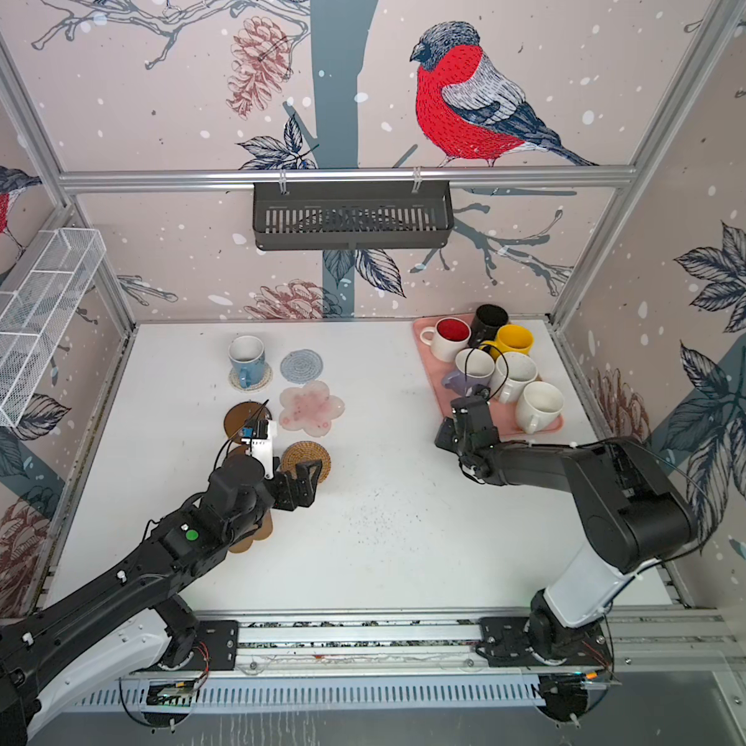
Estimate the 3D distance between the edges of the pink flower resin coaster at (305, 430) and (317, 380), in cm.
13.2
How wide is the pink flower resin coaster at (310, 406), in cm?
14.8
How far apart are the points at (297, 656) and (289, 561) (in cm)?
15.4
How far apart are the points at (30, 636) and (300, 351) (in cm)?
81.2
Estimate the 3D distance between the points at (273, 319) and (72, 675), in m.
0.906
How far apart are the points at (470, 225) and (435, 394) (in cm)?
40.6
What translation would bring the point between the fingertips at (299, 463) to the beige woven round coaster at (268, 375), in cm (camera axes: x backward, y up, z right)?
-32.4, 14.4, -9.1
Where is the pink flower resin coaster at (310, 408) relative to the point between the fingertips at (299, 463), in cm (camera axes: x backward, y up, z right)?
-25.8, 6.9, 1.3
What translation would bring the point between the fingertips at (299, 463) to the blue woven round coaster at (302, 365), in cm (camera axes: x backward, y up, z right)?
-33.2, 16.7, -0.8
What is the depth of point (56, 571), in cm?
83.1
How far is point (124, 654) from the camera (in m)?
0.567
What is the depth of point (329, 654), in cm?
74.0
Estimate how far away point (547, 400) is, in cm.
96.5
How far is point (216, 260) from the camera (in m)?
1.137
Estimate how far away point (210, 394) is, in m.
1.085
